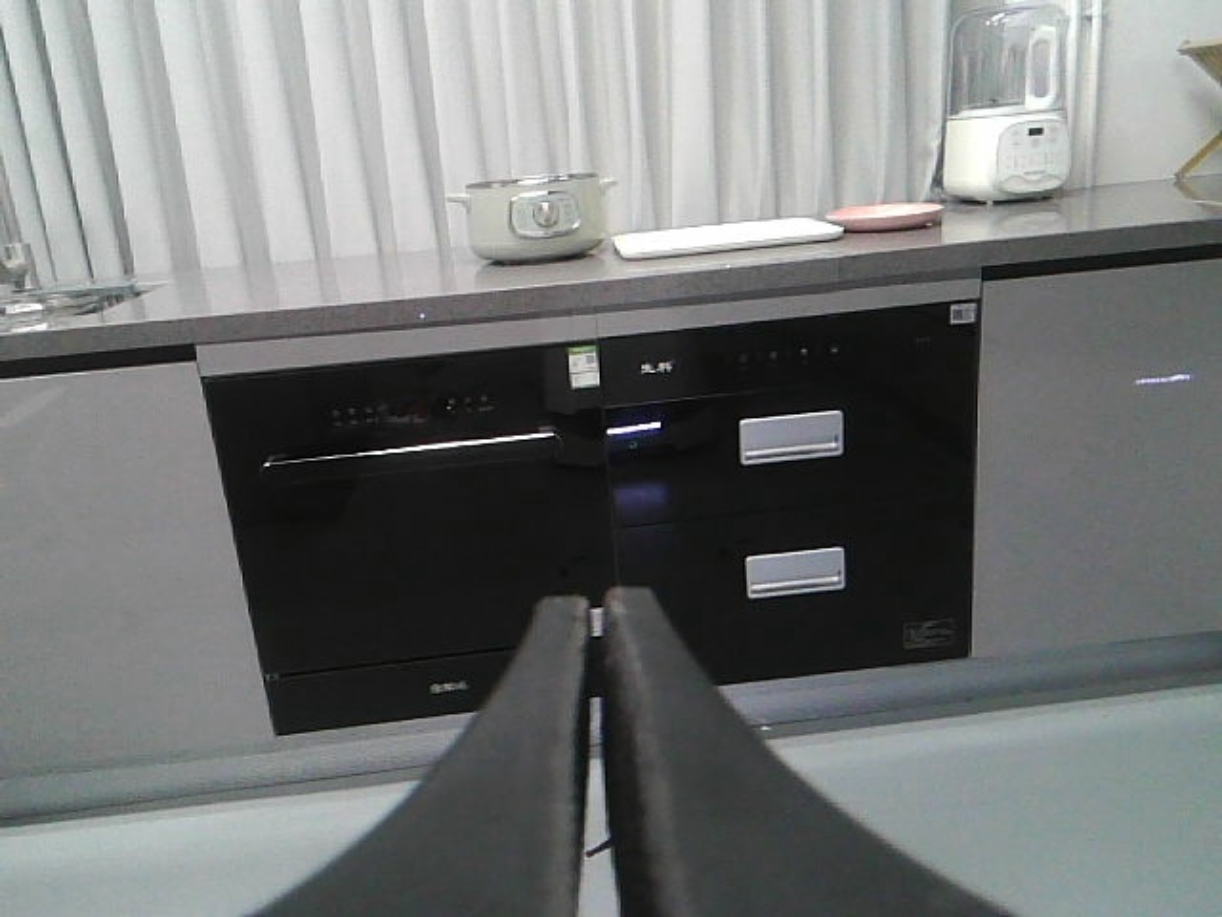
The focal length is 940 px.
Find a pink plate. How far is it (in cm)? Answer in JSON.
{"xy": [871, 218], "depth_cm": 160.5}
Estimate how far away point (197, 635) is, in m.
1.519
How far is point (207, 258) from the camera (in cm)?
197.9
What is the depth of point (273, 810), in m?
1.569
